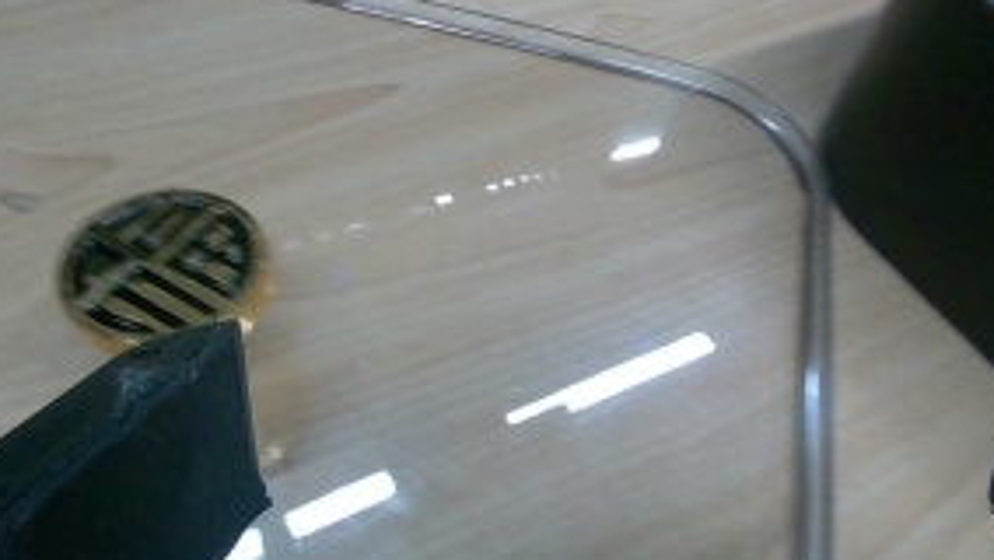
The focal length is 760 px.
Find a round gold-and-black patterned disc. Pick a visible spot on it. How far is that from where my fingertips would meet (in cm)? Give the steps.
Where the fingertips would meet: at (617, 380), depth ≈ 11.4 cm
Round gold-and-black patterned disc: at (162, 271), depth ≈ 12.5 cm
Forward = object depth - fingertip depth = 12.5 - 11.4 = 1.1 cm
Right of the fingertips ≈ -7.4 cm
Down from the fingertips ≈ -1.7 cm
Straight-line distance = √(forward² + right² + down²) = √(1.1² + (-7.4)² + (-1.7)²) = 7.7 cm
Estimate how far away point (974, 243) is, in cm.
16.8
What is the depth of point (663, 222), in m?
0.190
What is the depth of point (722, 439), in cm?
15.8
